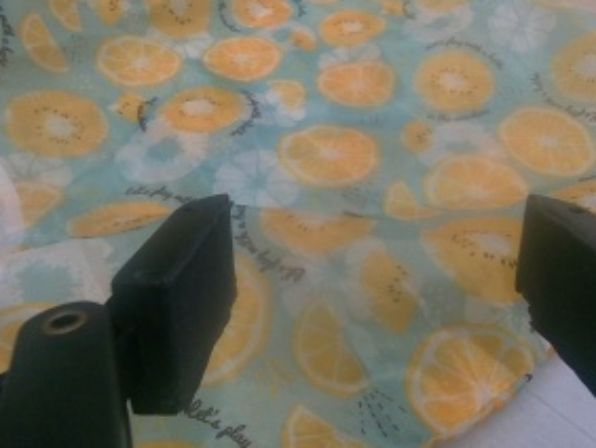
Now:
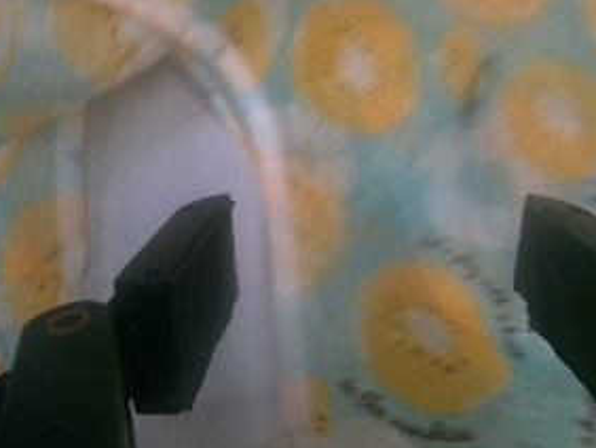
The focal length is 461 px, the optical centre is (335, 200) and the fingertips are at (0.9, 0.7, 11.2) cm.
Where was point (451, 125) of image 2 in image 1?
[134, 134]
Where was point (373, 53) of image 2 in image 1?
[69, 117]
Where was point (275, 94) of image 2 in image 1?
out of view
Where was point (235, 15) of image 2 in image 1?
out of view
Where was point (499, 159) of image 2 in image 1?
[167, 136]
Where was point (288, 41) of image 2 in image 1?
[1, 121]
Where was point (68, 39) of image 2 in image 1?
out of view
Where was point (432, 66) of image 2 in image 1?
[112, 111]
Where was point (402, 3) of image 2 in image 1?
[84, 89]
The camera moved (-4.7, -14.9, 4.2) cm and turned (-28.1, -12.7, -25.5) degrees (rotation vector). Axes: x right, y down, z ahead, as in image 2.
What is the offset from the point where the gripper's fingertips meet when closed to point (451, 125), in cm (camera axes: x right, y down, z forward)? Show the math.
Same point in image 1: (134, 134)
Lens distortion: small
Without the rotation = (134, 134) rotated by (28.1, 12.7, 25.5) degrees = (322, -198)
Shift in y = -198 - 125 = -323 px
Pixels from centre = -198 - 200 = -398 px
Depth = (focal length * move down - pixels from centre * move ahead) / shift = (461 * (-14.9) - (-398) * 4.2) / (-323) = (-6868.9 - (-1671.6)) / (-323) = -5197.3 / (-323) = 16.1 cm
Right of the camera = (x - centre x) * depth / focal length = (451 - 335) * 16.1 / 461 = 4.1 cm
Down from the camera = (y - centre y) * depth / focal length = (125 - 200) * 16.1 / 461 = -2.6 cm
From the fingertips = (right, down, depth) - fingertips = (4.1, -2.6, 16.1) - (0.9, 0.7, 11.2) = (3.2, -3.3, 4.9) cm
Is that point where the fingertips would close? no
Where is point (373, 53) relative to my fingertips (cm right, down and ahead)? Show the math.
Same point in image 1: (69, 117)
Lens distortion: small
Without the rotation = (69, 117) rotated by (28.1, 12.7, 25.5) degrees = (260, -252)
Shift in y = -252 - 53 = -305 px
Pixels from centre = -252 - 200 = -452 px
Depth = (focal length * move down - pixels from centre * move ahead) / shift = (461 * (-14.9) - (-452) * 4.2) / (-305) = (-6868.9 - (-1898.4)) / (-305) = -4970.5 / (-305) = 16.3 cm
Right of the camera = (x - centre x) * depth / focal length = (373 - 335) * 16.3 / 461 = 1.3 cm
Down from the camera = (y - centre y) * depth / focal length = (53 - 200) * 16.3 / 461 = -5.2 cm
From the fingertips = (right, down, depth) - fingertips = (1.3, -5.2, 16.3) - (0.9, 0.7, 11.2) = (0.4, -5.9, 5.1) cm
Is that point where the fingertips would close? no
